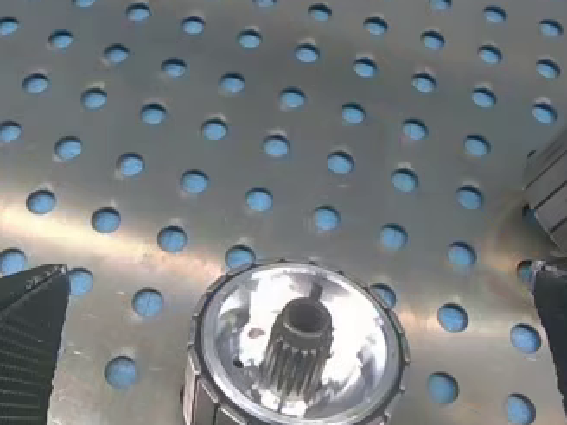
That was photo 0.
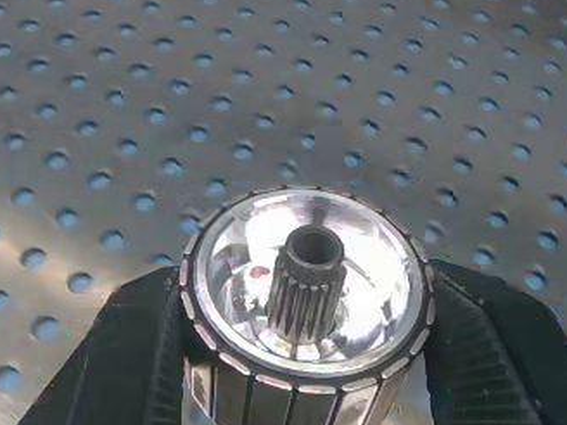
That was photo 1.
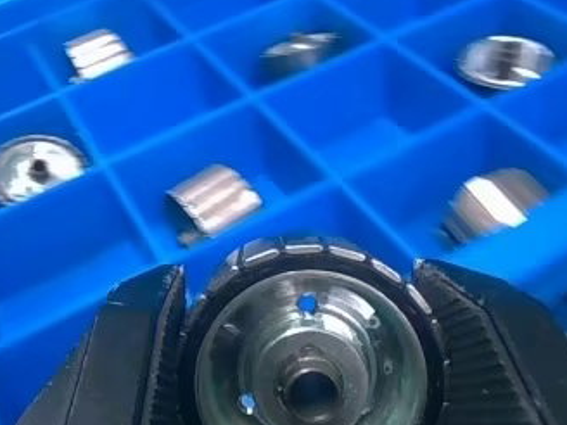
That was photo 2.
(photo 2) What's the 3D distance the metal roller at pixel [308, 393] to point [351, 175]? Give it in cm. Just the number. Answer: 11.8
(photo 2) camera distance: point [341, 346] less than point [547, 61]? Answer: yes
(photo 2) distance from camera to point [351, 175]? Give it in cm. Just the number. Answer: 19.9
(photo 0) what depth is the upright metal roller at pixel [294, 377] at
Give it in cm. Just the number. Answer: 11.7
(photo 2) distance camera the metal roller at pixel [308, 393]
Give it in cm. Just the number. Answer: 8.7
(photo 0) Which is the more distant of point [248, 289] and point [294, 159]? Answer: point [294, 159]
